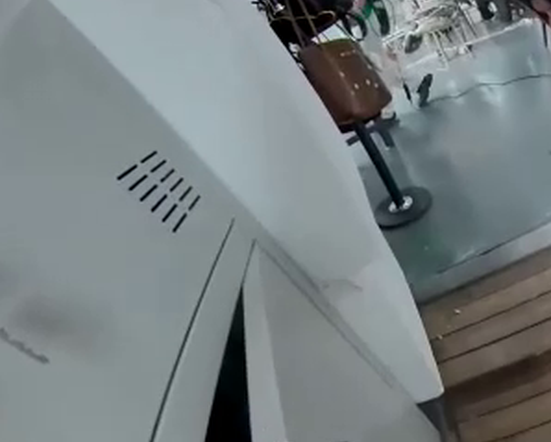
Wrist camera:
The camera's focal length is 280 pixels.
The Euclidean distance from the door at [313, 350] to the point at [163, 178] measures 22.9 cm.
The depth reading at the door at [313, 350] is 28.3 cm.
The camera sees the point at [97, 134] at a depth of 20.2 cm.
